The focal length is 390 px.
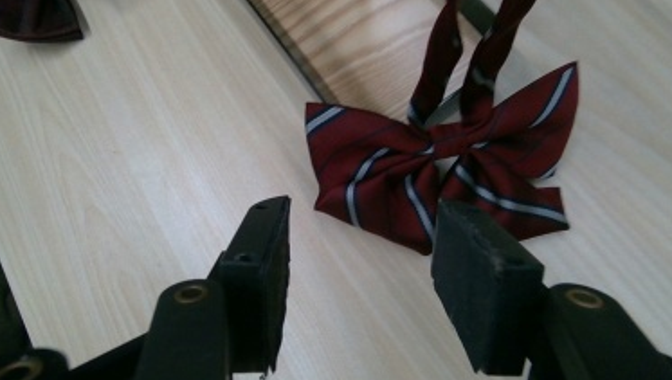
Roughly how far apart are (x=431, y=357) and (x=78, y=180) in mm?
242

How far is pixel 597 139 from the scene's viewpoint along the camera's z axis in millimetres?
216

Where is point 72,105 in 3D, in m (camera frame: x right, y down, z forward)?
(-0.180, -0.058, 0.262)

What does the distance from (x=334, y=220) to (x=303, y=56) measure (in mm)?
101

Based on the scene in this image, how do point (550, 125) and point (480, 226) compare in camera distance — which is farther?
point (550, 125)

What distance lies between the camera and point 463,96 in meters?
0.176

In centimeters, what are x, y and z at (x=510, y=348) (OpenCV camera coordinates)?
(3.3, 3.0, 7.4)

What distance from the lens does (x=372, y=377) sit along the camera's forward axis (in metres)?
0.205

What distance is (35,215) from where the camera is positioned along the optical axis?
249mm

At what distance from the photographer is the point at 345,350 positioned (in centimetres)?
21.0

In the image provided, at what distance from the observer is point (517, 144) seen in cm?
19.3

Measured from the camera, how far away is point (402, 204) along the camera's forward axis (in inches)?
7.83

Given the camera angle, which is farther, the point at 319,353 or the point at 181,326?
the point at 319,353

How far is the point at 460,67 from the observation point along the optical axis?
22.3cm

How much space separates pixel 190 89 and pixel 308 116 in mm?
113

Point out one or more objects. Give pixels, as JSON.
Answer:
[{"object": "striped bow tie", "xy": [442, 166]}]

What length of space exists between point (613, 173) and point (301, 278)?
0.580 feet

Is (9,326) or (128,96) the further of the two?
(9,326)
